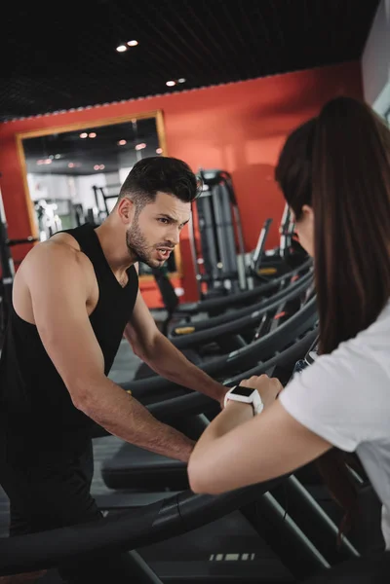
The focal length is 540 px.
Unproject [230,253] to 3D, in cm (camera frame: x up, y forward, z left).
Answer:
(51, 714, -47)

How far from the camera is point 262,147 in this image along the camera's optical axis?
315 inches

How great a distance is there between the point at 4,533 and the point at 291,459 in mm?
2262

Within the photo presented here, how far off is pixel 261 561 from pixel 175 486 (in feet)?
2.68

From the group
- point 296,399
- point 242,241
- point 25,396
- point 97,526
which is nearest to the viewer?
point 296,399

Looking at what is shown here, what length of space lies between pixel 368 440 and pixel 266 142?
7.64 meters

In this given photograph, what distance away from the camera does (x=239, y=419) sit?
97 centimetres

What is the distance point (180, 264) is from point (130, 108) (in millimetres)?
2526

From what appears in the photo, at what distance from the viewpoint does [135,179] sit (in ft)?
5.19

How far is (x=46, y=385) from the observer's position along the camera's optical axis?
1.52 metres

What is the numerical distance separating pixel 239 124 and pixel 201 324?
5134 millimetres

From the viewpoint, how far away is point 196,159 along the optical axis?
325 inches

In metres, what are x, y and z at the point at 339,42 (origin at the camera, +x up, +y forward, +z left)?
(3.02, 6.52, -1.75)

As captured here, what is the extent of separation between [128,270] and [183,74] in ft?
20.1

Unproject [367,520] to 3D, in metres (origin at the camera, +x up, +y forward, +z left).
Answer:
(-0.91, 2.15, -0.69)

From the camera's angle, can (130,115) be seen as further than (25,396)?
Yes

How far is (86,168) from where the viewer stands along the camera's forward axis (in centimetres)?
866

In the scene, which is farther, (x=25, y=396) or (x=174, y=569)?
(x=174, y=569)

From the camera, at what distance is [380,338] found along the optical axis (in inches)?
29.6

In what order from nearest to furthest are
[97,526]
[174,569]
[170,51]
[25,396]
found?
[97,526], [25,396], [174,569], [170,51]

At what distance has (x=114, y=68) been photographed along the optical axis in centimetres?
645

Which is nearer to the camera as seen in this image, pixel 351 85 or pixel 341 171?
pixel 341 171

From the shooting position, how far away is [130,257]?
5.31 ft
